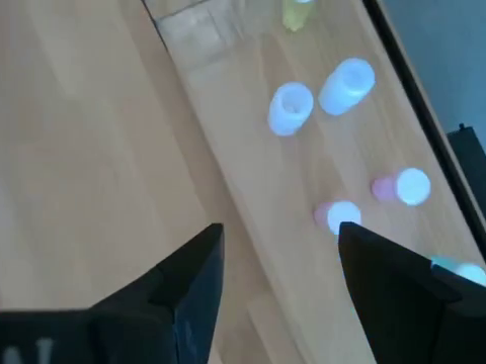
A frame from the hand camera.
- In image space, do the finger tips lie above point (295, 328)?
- Yes.
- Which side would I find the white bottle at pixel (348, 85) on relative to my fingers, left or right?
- Right.
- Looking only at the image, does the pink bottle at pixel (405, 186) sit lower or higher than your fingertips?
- Higher.
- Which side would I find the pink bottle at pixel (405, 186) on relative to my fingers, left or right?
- Right.
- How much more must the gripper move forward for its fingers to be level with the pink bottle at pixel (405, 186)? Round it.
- ~5 inches.
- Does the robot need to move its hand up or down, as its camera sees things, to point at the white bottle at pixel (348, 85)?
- Up.
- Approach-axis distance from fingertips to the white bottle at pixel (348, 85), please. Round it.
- ~7 inches.
